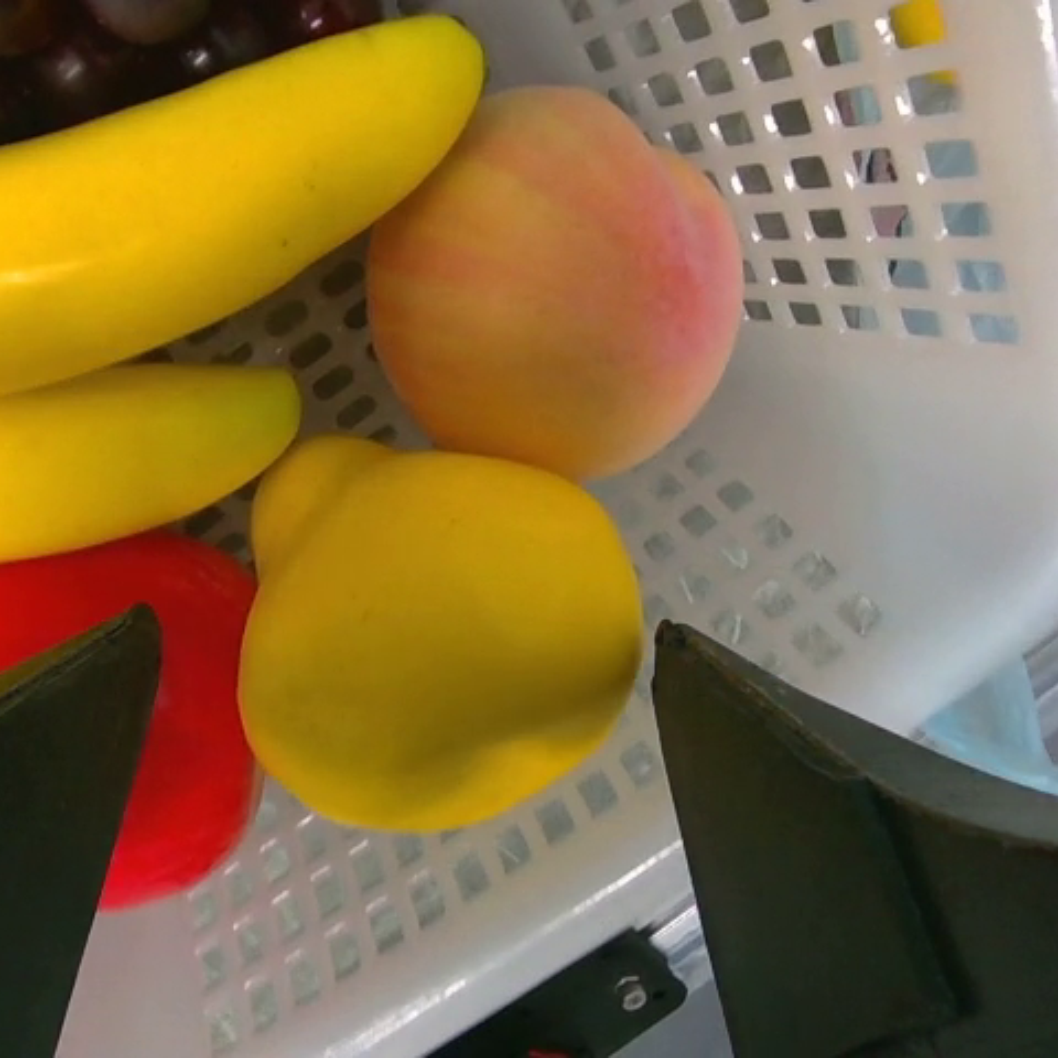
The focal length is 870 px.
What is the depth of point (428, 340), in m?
0.150
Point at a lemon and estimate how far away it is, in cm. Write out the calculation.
Position in the image: (441, 640)
Opposite edges: (249, 624), (640, 656)
Size in pixels = √((640 - 249)² + (656 - 624)²) = 392 px
Real size ≈ 6.6 cm
Distance from the camera = focal length · real size / size in pixels = 870 · 6.6 / 392 = 14.6 cm
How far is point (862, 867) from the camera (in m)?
0.076
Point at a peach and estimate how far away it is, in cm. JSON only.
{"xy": [552, 274], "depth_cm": 14.0}
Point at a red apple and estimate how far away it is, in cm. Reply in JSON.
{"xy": [188, 739], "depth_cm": 15.9}
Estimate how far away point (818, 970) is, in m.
0.085
